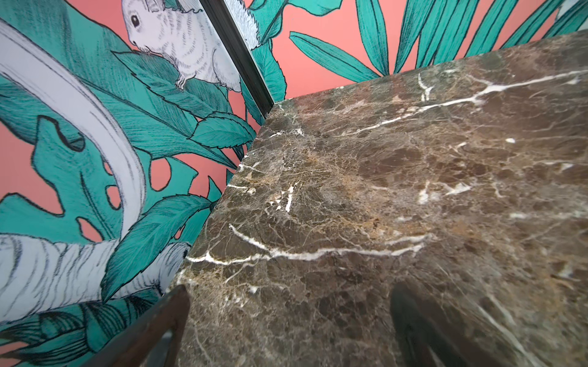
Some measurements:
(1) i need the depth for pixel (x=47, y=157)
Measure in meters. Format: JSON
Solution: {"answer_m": 0.217}
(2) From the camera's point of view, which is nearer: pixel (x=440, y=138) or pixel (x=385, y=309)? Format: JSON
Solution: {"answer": "pixel (x=385, y=309)"}
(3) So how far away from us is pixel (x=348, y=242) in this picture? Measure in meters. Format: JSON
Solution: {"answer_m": 0.205}
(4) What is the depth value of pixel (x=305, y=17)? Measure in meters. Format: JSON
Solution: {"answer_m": 0.369}
